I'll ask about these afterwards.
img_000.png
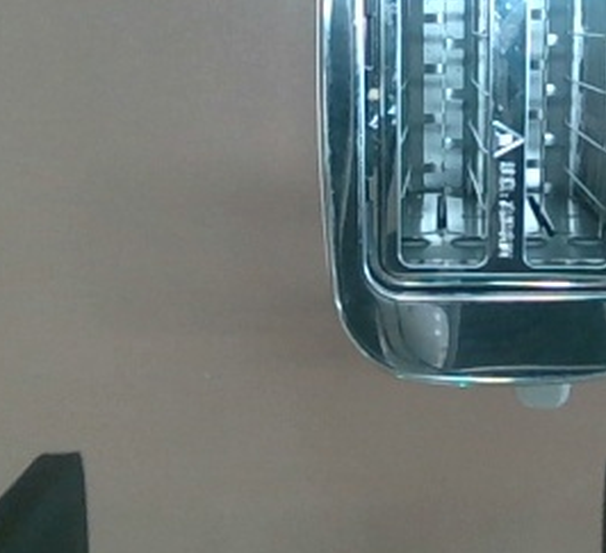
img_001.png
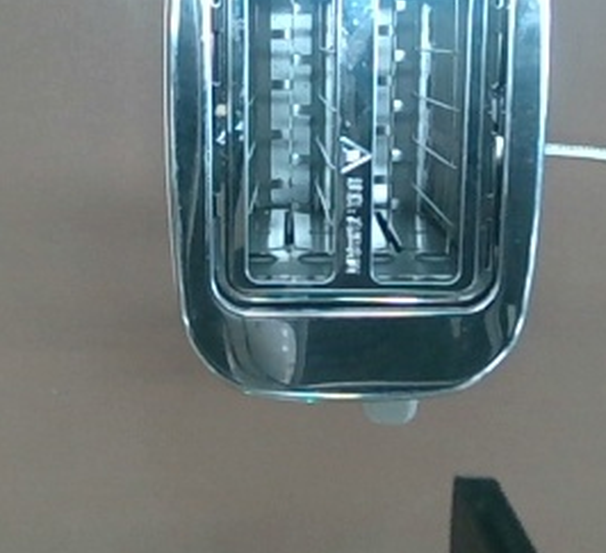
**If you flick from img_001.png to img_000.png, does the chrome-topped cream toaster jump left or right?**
right

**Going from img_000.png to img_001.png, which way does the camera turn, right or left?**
right

